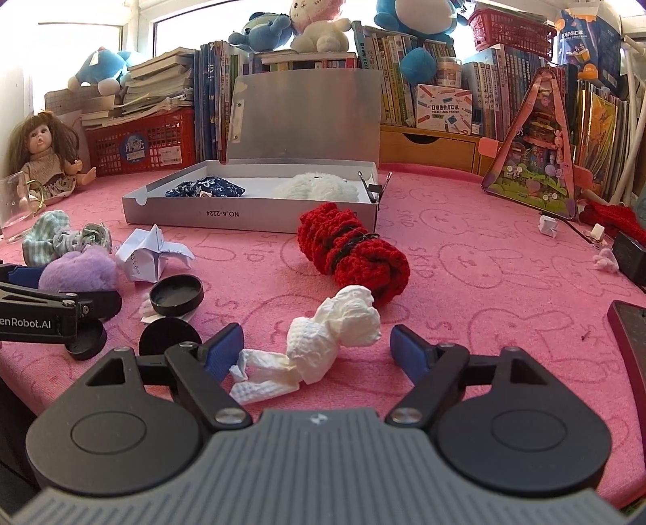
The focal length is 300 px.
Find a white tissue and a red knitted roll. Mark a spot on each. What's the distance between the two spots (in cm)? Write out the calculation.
White tissue: at (346, 320), depth ~ 12.3 cm
Red knitted roll: at (333, 239), depth ~ 20.0 cm
Difference in the image plane ~ 3.8 cm
Depth difference = 20.0 - 12.3 = 7.7 cm
Distance = sqrt(difference in the image plane**2 + depth difference**2) = sqrt(3.8**2 + 7.7**2) = 8.6 cm
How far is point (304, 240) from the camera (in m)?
0.218
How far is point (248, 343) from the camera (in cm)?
16.2
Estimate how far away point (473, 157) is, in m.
0.532
